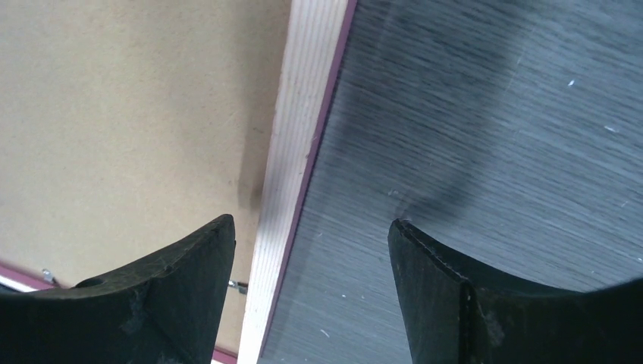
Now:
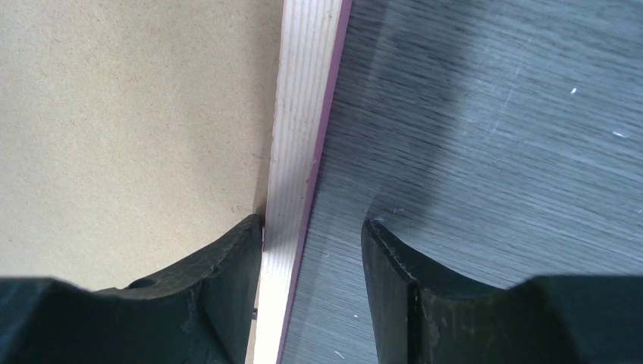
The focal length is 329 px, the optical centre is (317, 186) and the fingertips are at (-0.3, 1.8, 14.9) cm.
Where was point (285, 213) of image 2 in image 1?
[282, 188]
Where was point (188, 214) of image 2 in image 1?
[185, 186]
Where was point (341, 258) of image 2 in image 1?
[333, 237]
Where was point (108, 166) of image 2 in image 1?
[106, 133]
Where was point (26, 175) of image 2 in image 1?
[21, 138]
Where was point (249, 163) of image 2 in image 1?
[250, 137]
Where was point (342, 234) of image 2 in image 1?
[336, 214]
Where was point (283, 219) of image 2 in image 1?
[280, 194]
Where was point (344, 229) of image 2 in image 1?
[338, 209]
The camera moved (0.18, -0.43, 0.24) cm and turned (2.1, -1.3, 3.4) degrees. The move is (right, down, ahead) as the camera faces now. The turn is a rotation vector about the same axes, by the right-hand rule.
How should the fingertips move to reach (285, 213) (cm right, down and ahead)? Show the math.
Match in image 1: (282, 188)
Lens distortion: small
Corrected for the turn = (282, 188) rotated by (-2.1, 1.3, -3.4) degrees = (290, 202)
Parallax in y = 202 − 213 = -11 px
Pixels from centre = 202 − 186 = 16 px
Depth = (focal length × move down − pixels from centre × move ahead) ÷ parallax = (329 × (-0.43) − 16 × 0.24) ÷ (-11) = (-141.47 − 3.84) ÷ (-11) = -145.31 ÷ (-11) = 13.2 cm
Right of the camera = (x − centre x) × depth ÷ focal length = (285 − 317) × 13.2 ÷ 329 = -1.3 cm
Down from the camera = (y − centre y) × depth ÷ focal length = (213 − 186) × 13.2 ÷ 329 = 1.1 cm
Offset = (right, down, depth) − fingertips = (-1.3, 1.1, 13.2) − (-0.3, 1.8, 14.9) = (-1.0, -0.7, -1.7) cm
Would the fingertips close on that exact spot? maybe
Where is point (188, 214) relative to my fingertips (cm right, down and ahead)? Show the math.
Match in image 1: (185, 186)
Lens distortion: small
Corrected for the turn = (185, 186) rotated by (-2.1, 1.3, -3.4) degrees = (194, 206)
Parallax in y = 206 − 214 = -8 px, too small to triangulate
Depth ≈ 16.0 cm
Right of the camera = (x − centre x) × depth ÷ focal length = (188 − 317) × 16.0 ÷ 329 = -6.3 cm
Down from the camera = (y − centre y) × depth ÷ focal length = (214 − 186) × 16.0 ÷ 329 = 1.4 cm
Offset = (right, down, depth) − fingertips = (-6.3, 1.4, 16.0) − (-0.3, 1.8, 14.9) = (-6.0, -0.4, 1.1) cm
Would the fingertips close on that exact spot? no
